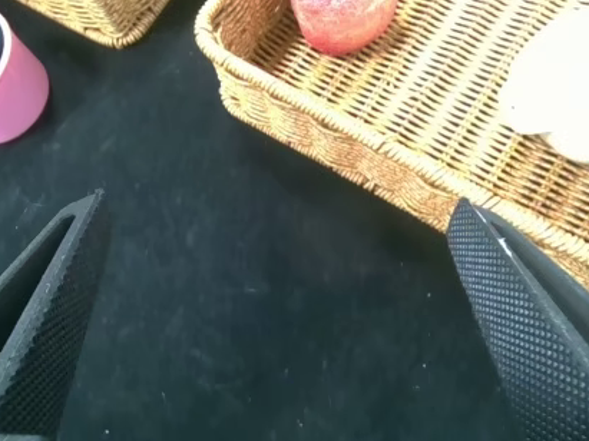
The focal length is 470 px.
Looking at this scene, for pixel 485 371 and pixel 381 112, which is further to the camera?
pixel 381 112

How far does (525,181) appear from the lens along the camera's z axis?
0.290 m

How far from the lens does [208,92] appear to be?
33.4 centimetres

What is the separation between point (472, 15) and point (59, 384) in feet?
1.101

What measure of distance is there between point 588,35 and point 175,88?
0.812 feet

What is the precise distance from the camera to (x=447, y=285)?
0.917 feet

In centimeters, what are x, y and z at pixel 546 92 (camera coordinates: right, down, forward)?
(12.3, -6.3, 24.3)

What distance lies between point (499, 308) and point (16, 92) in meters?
0.335

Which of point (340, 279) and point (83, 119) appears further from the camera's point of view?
point (83, 119)

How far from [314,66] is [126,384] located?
0.243m

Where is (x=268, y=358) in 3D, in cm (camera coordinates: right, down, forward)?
(-1.6, 8.2, 27.4)

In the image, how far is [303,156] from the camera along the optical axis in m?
0.311

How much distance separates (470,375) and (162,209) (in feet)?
0.697

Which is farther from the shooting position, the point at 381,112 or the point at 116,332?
the point at 381,112

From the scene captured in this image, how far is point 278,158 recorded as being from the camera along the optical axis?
313mm

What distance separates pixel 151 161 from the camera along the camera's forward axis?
32.0 cm

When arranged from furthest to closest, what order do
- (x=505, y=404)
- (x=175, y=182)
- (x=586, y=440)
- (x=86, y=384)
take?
(x=175, y=182), (x=86, y=384), (x=505, y=404), (x=586, y=440)

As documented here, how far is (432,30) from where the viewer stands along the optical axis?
1.065ft

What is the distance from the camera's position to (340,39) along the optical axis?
29.3cm

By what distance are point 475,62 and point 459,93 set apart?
0.025 metres

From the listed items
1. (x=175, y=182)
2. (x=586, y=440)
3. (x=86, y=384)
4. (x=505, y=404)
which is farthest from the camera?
(x=175, y=182)

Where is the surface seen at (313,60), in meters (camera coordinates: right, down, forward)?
(0.012, -0.110, 0.326)

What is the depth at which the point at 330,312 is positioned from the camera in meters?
0.280
